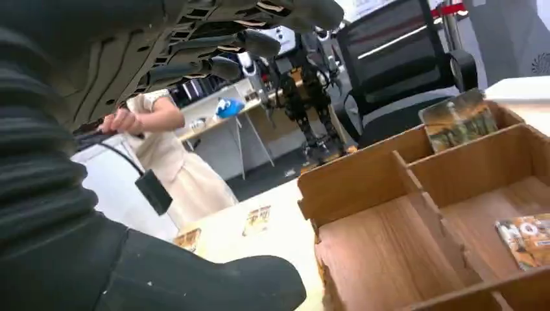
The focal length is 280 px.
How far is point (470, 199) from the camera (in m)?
0.250
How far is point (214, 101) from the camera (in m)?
2.768
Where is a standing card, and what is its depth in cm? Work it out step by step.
Location: (456, 120)
Edge pixels: (426, 132), (488, 108)
Apparent size = sqrt((488 - 426)^2 + (132 - 108)^2) = 66 px
Actual size ≈ 5.6 cm
Distance from the camera = focal length * actual size / apparent size = 280 * 5.6 / 66 = 23.8 cm
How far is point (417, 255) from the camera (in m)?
0.226
